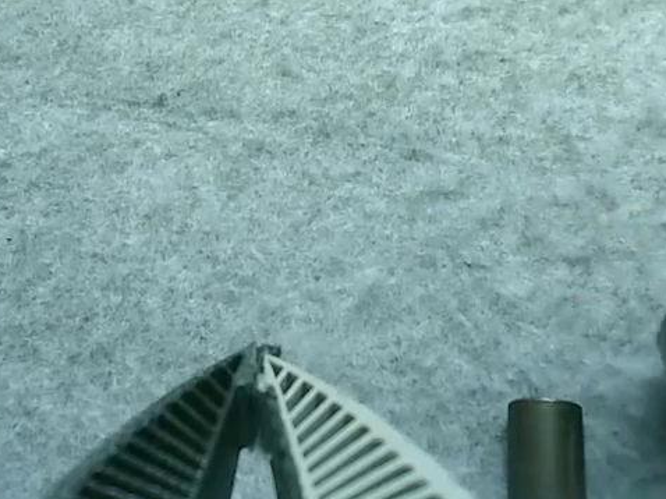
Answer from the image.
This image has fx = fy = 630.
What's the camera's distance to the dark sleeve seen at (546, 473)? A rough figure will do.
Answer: 15 cm.
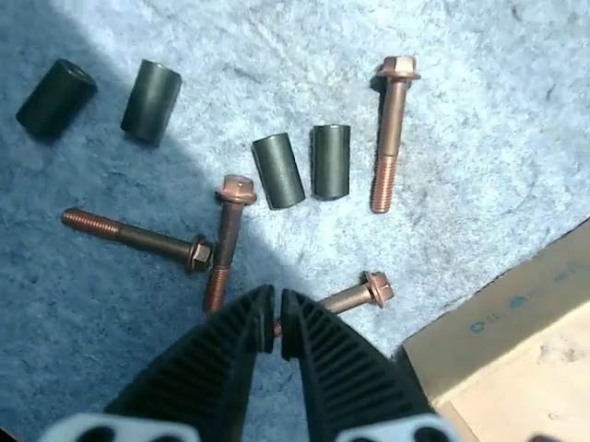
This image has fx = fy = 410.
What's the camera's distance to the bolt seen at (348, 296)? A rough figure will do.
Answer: 22 cm.
